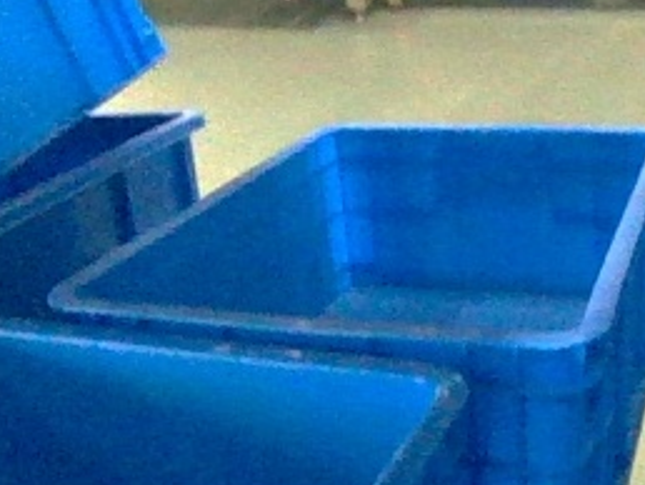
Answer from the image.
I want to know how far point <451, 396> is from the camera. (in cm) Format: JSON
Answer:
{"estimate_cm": 44.6}
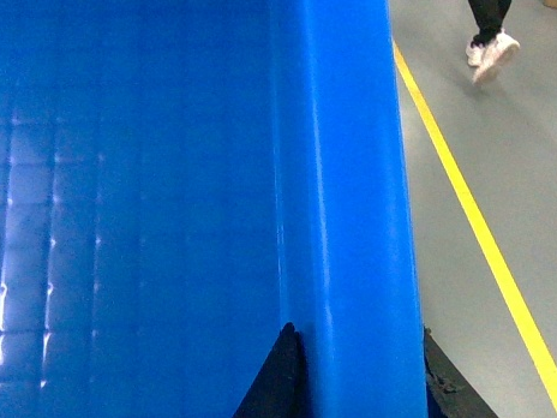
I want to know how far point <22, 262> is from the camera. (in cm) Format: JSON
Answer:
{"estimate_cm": 22.8}
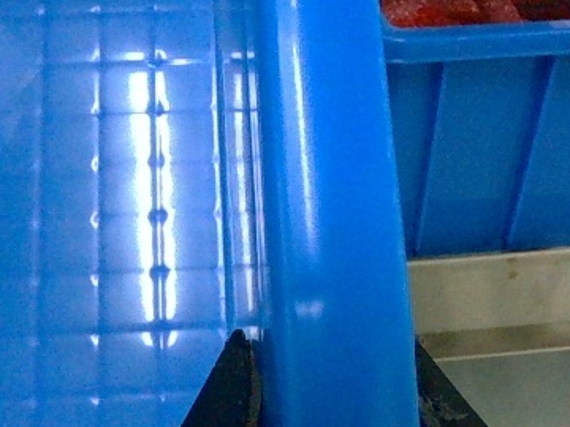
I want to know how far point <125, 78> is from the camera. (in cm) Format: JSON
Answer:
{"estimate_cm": 24.1}
